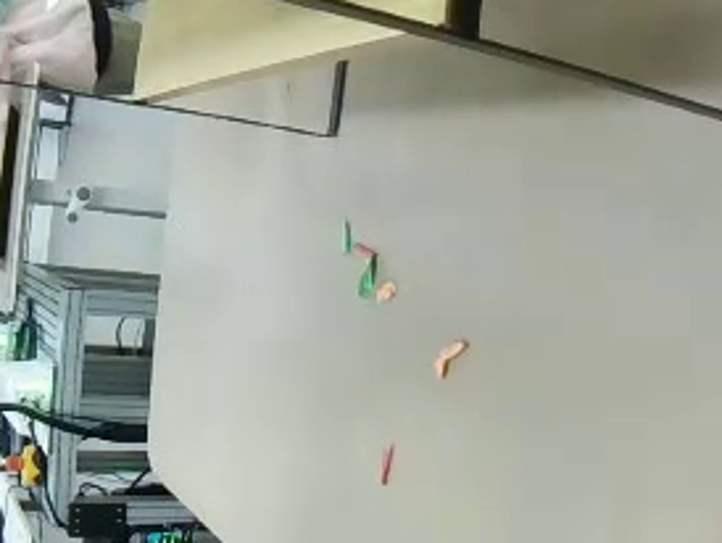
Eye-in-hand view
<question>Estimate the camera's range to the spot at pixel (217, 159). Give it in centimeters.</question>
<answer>Approximately 95.9 cm.</answer>
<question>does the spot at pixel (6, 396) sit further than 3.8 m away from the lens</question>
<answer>No.</answer>
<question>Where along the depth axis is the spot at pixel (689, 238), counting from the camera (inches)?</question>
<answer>Estimated at 16.3 in.</answer>
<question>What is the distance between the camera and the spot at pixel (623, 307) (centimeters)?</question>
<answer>Close to 44.8 cm.</answer>
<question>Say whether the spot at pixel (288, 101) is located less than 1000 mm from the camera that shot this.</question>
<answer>Yes.</answer>
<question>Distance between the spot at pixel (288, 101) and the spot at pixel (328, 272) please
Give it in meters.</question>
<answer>Around 0.177 m, point to point.</answer>
